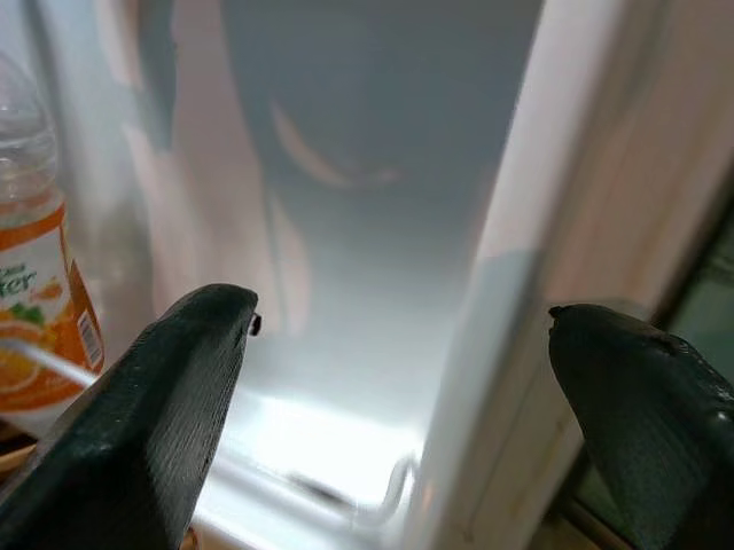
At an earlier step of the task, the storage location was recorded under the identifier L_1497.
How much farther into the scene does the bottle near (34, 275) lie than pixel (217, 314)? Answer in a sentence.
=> I'd say 5.0 in.
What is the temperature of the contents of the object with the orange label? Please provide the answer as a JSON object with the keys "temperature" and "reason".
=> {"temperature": null, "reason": "The temperature cannot be determined from a photo."}
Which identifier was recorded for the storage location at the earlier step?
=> The storage location was recorded under the identifier L_1497.
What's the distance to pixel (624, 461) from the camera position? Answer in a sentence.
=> I'd say 3.0 in.
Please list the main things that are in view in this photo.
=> Bottle, glossy pale panel, black gripper fingers
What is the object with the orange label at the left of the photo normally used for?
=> Holding a drink
